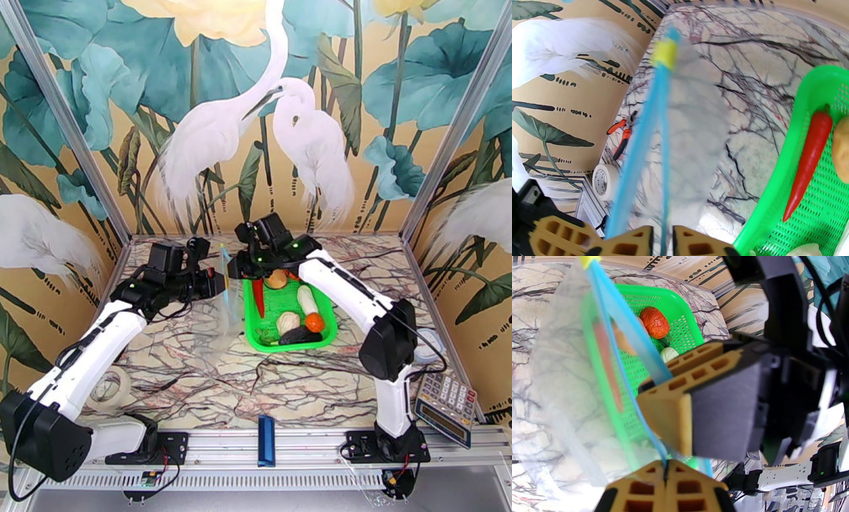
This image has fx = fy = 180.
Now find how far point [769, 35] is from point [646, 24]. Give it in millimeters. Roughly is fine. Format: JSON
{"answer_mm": 397}
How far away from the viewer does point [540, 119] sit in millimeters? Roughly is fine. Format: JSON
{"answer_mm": 401}
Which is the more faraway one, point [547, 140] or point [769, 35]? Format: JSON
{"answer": "point [547, 140]"}
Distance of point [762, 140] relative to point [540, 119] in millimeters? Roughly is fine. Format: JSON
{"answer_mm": 544}
